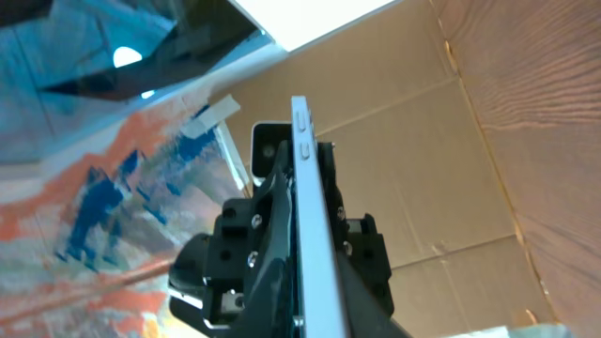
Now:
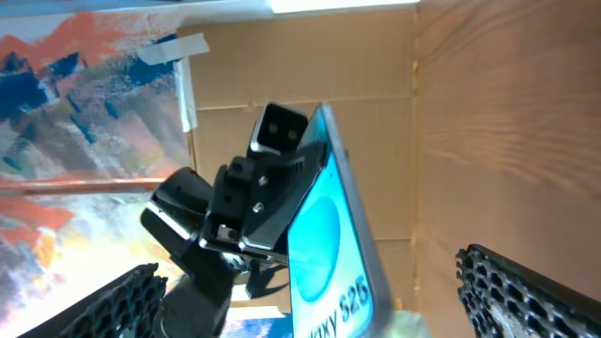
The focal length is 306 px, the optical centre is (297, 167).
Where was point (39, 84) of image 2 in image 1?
[115, 185]
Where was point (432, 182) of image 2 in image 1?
[514, 162]
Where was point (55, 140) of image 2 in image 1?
[136, 230]
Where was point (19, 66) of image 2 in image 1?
[97, 175]
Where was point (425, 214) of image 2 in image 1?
[521, 201]
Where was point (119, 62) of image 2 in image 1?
[169, 145]
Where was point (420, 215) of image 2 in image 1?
[515, 204]
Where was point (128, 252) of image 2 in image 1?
hidden
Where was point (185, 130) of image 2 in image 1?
[240, 187]
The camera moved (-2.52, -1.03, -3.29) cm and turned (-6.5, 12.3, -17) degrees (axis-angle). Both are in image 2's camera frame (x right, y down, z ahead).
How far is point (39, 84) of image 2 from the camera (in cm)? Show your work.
Match in image 1: (115, 185)
Lens distortion: small
With the camera's turn undone = (115, 185) rotated by (6.5, -12.3, 17) degrees = (18, 76)
Disparity in x = 18 − 39 = -21 px
Pixels from centre = 18 − 297 = -279 px
Depth = (focal length × move right − pixels from centre × move ahead) / disparity = (306 × (-2.52) − (-279) × (-3.29)) / (-21) = (-771.12 − 917.91) / (-21) = -1689.03 / (-21) = 80.4 cm
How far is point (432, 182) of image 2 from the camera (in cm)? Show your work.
Match in image 1: (514, 162)
Lens distortion: small
With the camera's turn undone = (514, 162) rotated by (6.5, -12.3, 17) degrees = (425, 178)
Disparity in x = 425 − 432 = -7 px, too small to triangulate
Estimated depth ≈ 67.6 cm
